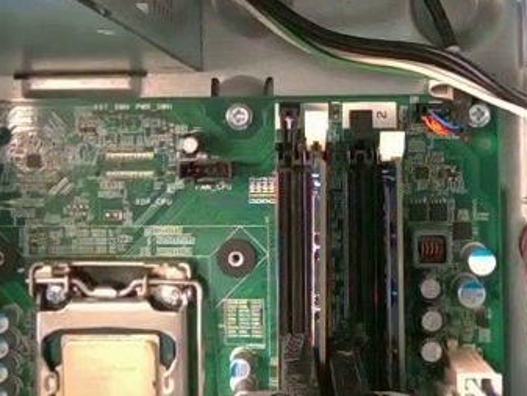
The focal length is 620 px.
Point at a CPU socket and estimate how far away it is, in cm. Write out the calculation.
Position in the image: (110, 368)
Endpoints: (37, 361), (202, 353)
Span in pixels = √((202 − 37)² + (361 − 353)²) = 165 px
Actual span ≈ 5.0 cm
Distance = focal length × actual span ÷ span in pixels = 620 × 5.0 ÷ 165 = 18.8 cm
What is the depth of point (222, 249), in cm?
18.9
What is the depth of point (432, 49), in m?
0.186
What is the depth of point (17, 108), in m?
0.195
